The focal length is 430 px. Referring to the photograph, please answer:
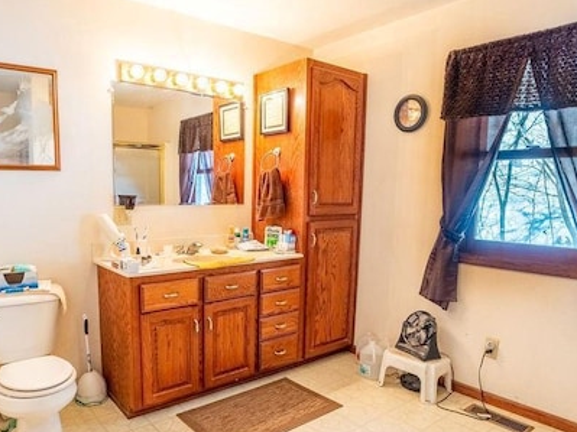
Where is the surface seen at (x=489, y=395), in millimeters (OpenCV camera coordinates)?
(1256, 1148, 2822)

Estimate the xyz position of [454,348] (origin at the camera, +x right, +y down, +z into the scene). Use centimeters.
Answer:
(109, 90, 297)

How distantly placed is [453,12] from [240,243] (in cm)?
205

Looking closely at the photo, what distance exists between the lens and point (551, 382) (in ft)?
8.54

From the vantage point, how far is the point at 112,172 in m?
2.68

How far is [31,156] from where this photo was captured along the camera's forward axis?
7.71 feet

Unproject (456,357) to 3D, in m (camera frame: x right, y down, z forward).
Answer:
(1.10, 0.96, 2.97)

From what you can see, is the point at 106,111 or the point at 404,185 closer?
the point at 106,111

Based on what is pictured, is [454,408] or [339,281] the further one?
[339,281]

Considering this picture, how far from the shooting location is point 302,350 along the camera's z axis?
3.15m

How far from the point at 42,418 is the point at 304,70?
262 centimetres

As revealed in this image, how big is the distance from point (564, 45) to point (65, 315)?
3165 millimetres

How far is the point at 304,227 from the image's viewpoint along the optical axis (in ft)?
10.2

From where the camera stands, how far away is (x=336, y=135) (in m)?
3.27

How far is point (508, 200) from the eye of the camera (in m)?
2.74

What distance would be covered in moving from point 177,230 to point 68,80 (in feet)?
3.90

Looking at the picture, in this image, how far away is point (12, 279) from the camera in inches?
85.0

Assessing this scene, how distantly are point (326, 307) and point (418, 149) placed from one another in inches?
51.4

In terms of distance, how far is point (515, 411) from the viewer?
2.71 m

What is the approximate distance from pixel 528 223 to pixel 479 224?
26 cm
